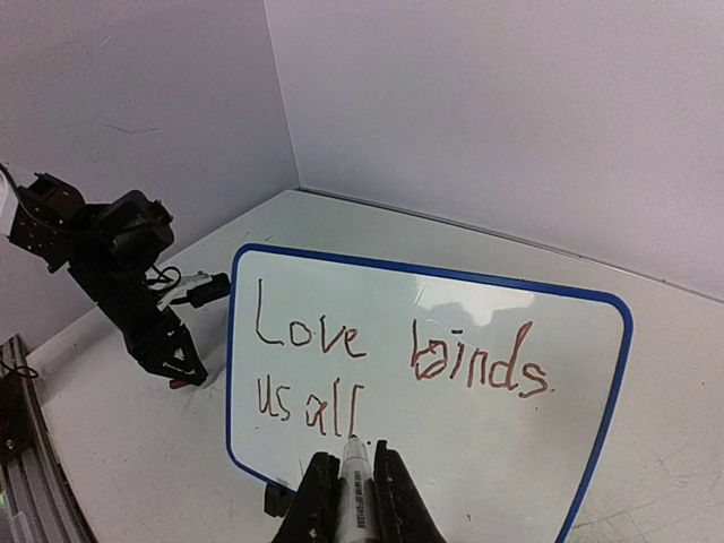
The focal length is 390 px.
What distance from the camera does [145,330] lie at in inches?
14.88

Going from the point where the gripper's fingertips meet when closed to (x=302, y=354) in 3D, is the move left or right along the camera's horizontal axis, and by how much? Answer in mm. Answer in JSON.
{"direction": "left", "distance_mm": 40}

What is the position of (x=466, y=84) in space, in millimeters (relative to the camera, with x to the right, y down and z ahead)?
(186, -309, 572)

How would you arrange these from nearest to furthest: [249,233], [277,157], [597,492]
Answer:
[597,492] → [249,233] → [277,157]

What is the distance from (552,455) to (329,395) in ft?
0.53

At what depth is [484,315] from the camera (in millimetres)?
222

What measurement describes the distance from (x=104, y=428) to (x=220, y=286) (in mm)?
246

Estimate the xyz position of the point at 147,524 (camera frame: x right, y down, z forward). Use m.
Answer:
(-0.206, 0.253, 0.298)

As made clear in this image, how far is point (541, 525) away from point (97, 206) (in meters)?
0.48

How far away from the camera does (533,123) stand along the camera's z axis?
534 millimetres

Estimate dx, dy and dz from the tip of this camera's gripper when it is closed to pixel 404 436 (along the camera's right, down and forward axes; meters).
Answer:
(0.033, 0.060, 0.155)

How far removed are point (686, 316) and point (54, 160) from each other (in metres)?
1.02

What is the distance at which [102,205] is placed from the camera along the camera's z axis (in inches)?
13.63

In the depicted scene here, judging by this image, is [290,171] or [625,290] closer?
[625,290]

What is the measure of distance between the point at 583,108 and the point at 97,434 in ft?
2.62

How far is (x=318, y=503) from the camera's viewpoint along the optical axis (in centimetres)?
6.7

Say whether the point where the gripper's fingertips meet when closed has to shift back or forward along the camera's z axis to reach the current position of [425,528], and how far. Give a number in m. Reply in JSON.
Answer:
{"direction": "back", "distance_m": 0.035}

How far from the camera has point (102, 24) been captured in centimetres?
50.5

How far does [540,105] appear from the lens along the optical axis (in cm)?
51.0

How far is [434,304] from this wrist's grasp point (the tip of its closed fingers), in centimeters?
15.4

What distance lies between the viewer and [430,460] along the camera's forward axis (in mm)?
240

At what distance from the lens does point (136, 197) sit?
13.55 inches

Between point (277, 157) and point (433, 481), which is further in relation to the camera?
point (277, 157)

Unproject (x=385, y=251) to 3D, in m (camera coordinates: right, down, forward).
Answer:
(0.053, -0.034, 0.640)

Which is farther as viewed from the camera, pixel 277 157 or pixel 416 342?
pixel 277 157

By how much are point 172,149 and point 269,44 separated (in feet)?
1.13

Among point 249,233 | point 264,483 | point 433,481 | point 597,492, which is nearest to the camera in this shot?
point 433,481
